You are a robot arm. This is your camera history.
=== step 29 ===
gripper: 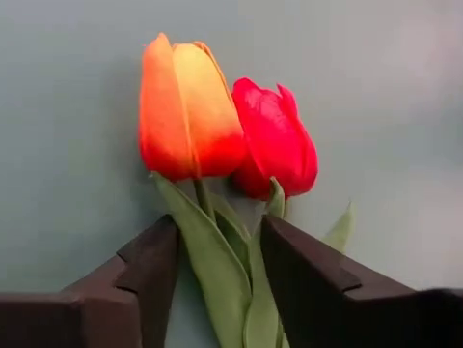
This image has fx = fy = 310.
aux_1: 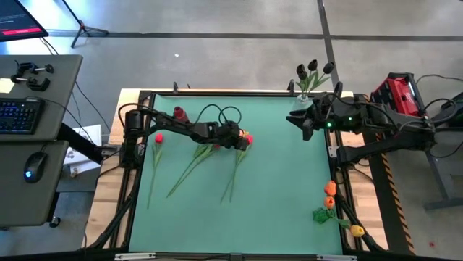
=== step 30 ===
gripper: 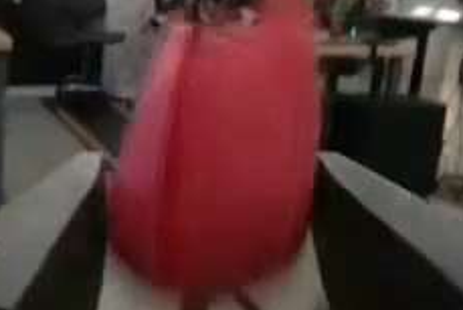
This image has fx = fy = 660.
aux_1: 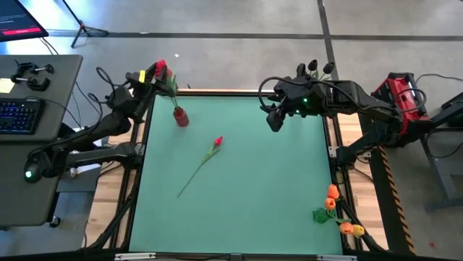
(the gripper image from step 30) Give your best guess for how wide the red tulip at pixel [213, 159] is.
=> 0.029 m
